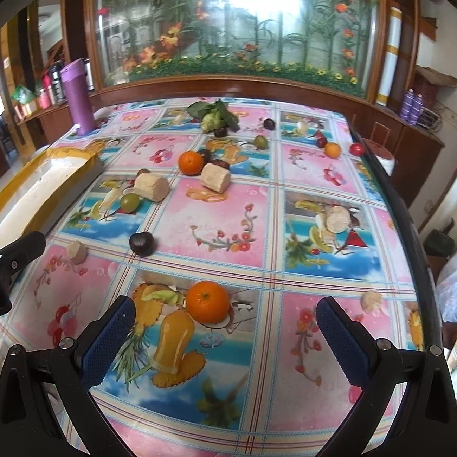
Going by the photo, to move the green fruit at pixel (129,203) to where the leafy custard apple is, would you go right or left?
right
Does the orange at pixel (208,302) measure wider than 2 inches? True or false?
false
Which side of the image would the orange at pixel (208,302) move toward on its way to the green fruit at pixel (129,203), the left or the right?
left
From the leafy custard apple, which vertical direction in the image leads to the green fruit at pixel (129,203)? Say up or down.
down
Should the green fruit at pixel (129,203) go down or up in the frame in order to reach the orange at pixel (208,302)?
down
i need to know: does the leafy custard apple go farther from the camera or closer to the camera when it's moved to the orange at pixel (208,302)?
closer
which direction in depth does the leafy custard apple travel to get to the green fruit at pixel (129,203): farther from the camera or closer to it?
closer
